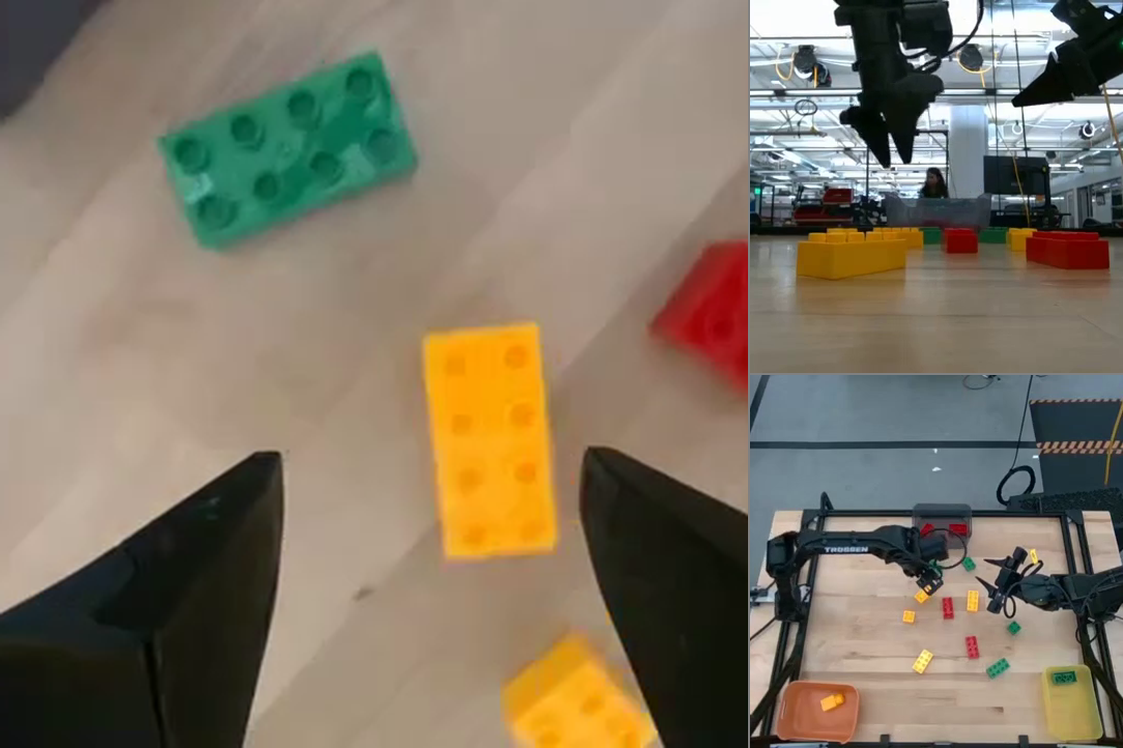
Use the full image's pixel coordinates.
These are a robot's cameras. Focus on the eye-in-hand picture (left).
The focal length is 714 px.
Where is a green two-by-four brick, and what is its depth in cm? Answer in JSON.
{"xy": [288, 147], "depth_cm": 18.5}
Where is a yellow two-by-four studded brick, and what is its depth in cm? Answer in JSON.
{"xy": [490, 439], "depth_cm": 19.3}
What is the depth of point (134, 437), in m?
0.21
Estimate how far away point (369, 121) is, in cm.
18.4
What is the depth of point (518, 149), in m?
0.20
